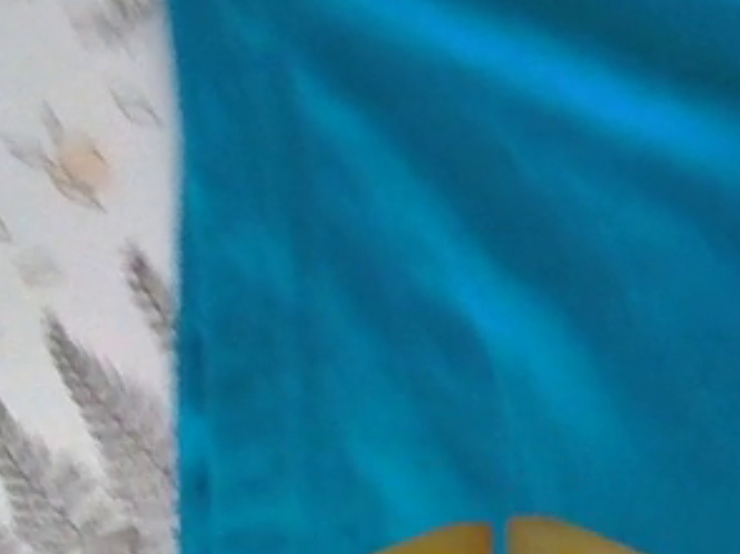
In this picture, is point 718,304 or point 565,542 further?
point 718,304

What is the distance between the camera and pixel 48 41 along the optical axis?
0.184 m

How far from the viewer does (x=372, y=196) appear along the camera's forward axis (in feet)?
0.633

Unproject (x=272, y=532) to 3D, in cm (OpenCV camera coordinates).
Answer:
(-1.9, 5.1, 20.3)

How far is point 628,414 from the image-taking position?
0.205 metres

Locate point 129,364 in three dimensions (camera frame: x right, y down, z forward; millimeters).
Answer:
(-46, 17, 195)

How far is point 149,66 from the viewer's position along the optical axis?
186 mm

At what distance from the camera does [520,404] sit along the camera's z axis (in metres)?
0.203

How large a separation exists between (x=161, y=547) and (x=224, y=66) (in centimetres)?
9.5

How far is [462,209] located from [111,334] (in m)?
0.072

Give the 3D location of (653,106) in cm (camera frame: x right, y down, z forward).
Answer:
(5.8, -3.5, 19.4)

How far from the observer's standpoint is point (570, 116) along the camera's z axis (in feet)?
0.633

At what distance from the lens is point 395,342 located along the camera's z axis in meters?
0.199

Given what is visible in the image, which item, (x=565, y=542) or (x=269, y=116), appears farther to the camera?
(x=269, y=116)

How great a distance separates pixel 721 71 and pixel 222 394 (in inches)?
4.74

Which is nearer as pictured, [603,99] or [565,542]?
[565,542]

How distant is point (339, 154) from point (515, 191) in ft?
0.118

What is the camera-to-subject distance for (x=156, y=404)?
0.197 metres

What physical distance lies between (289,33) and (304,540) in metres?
0.101

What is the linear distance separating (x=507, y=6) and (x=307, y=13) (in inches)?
1.54

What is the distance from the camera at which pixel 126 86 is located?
186 millimetres
